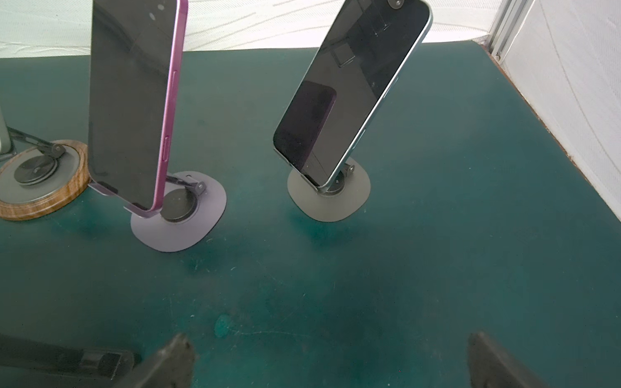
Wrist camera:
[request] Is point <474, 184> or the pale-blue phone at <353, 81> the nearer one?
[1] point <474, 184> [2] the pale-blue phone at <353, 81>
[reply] 2
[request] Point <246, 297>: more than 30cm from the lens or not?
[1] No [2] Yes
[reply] 1
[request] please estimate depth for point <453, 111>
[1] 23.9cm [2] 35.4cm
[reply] 2
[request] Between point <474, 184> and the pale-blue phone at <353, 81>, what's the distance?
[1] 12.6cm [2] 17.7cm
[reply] 2
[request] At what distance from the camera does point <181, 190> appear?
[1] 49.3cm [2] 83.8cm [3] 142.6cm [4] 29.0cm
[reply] 4
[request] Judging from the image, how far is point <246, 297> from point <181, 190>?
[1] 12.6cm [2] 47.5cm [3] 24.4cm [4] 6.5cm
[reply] 1
